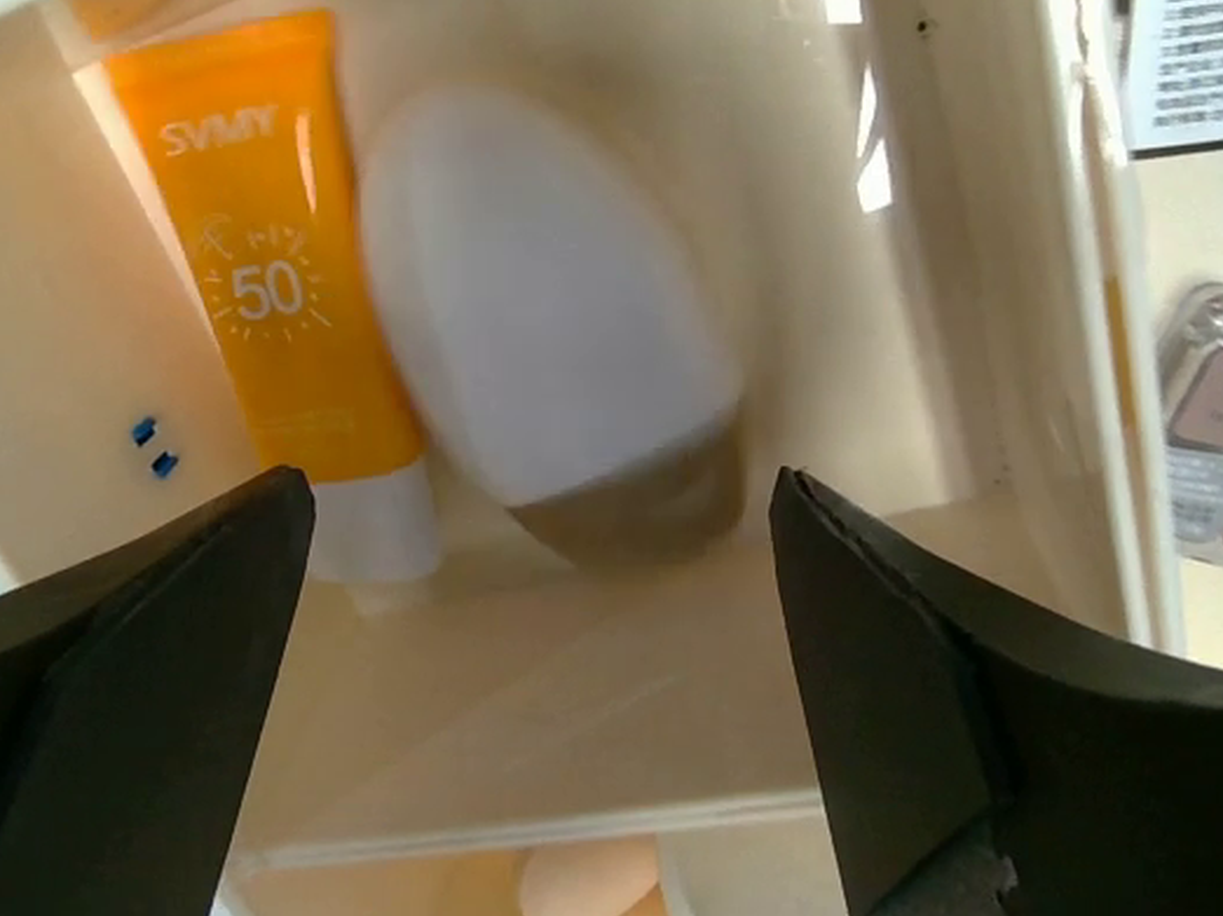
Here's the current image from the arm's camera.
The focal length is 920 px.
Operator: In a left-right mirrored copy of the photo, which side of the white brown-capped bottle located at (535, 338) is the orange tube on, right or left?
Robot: right
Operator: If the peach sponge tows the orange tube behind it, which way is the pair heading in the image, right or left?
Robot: right
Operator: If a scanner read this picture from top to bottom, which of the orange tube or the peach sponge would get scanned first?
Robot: the orange tube
